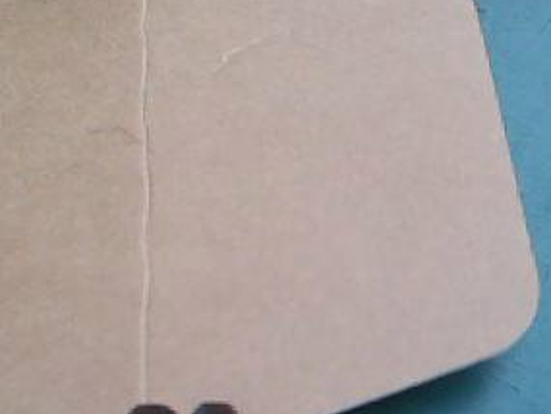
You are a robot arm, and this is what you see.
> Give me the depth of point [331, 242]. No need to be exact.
Depth: 27 cm.
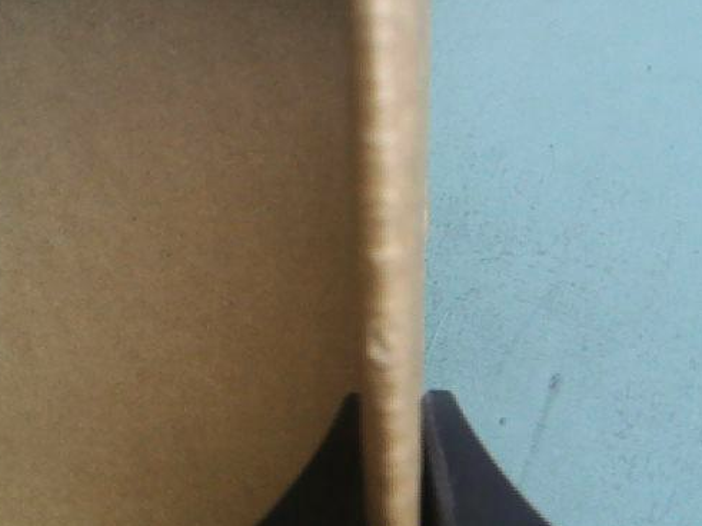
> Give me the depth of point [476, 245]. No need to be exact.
Depth: 42 cm.
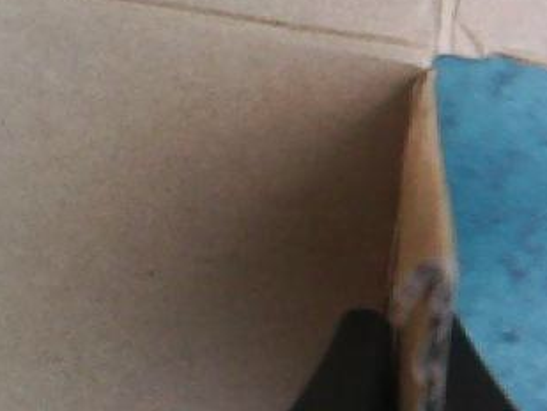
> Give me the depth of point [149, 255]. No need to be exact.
Depth: 15 cm.
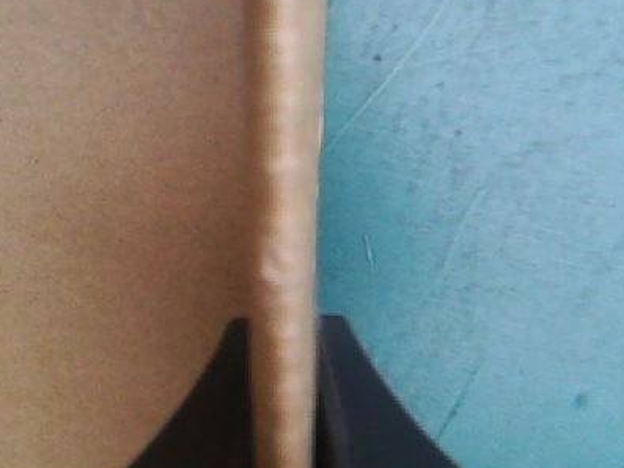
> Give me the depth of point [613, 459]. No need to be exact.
Depth: 24 cm.
